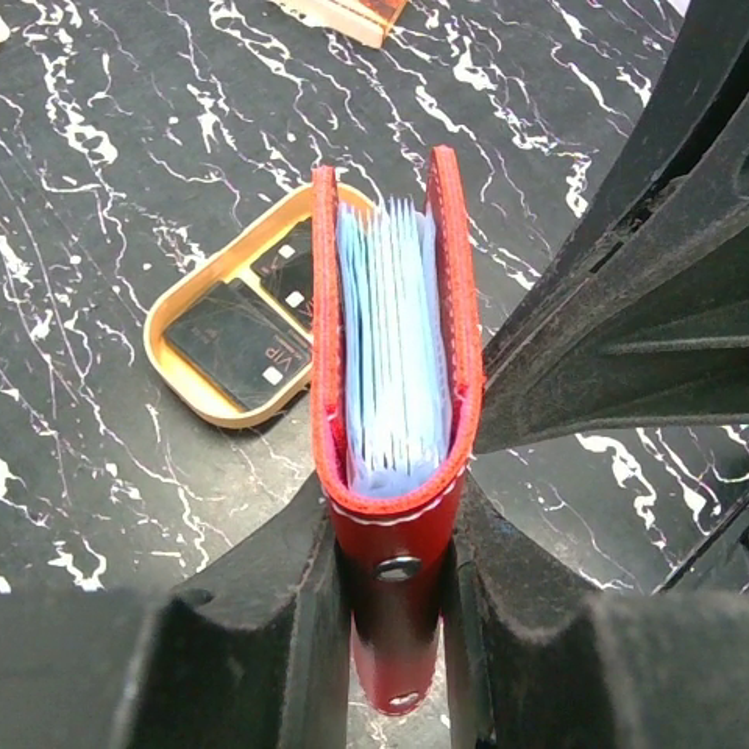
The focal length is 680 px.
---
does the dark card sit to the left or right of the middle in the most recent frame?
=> left
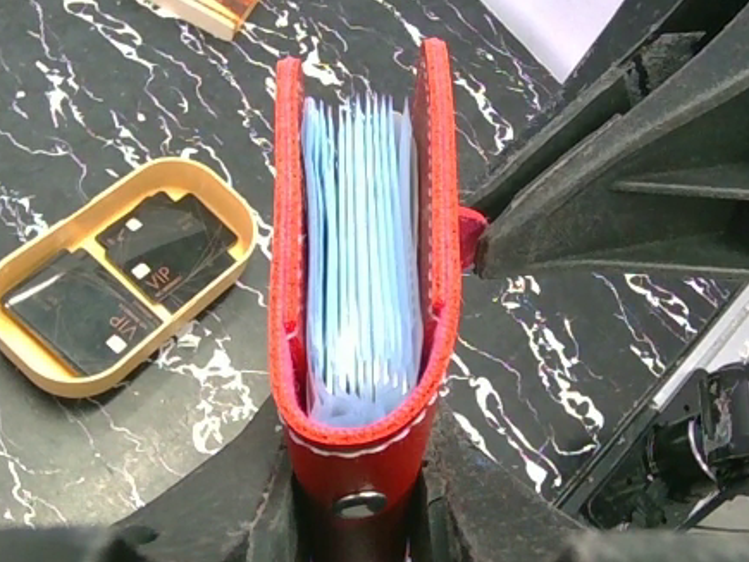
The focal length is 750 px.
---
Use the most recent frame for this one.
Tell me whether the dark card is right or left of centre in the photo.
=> left
